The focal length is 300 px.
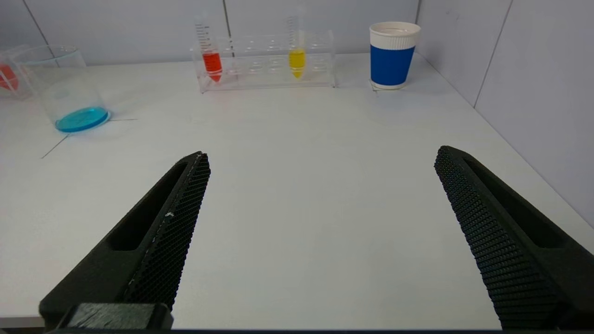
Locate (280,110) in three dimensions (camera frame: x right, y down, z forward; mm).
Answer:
(-29, -93, 462)

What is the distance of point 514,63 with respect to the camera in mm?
357

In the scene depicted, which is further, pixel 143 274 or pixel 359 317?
pixel 359 317

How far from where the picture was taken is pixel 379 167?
34.4cm

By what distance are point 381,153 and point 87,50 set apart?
682 mm

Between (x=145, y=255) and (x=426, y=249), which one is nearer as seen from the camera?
(x=145, y=255)

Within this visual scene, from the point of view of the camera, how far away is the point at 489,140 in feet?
1.24

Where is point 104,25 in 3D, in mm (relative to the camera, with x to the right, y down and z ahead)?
(-410, -306, 629)

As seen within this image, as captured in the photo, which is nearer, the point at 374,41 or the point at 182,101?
the point at 374,41

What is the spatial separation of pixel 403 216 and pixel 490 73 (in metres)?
0.27

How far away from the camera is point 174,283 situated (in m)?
0.09

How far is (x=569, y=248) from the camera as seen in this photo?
2.88 inches

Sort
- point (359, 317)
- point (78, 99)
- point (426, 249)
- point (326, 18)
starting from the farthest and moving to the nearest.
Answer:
point (326, 18) → point (78, 99) → point (426, 249) → point (359, 317)

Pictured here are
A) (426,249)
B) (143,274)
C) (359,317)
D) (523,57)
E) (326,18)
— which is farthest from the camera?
(326,18)

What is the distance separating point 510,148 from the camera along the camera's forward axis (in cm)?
36.3

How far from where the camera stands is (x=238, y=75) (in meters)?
0.57

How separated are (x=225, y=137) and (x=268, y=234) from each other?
0.18m

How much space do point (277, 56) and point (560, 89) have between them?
496 millimetres

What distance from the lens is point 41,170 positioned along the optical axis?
1.214 ft

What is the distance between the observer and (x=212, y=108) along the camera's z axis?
0.48 m

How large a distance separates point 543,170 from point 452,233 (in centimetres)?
14.7

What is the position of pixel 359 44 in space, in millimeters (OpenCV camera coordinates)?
(133, -278, 662)

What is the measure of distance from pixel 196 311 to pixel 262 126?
0.27 m
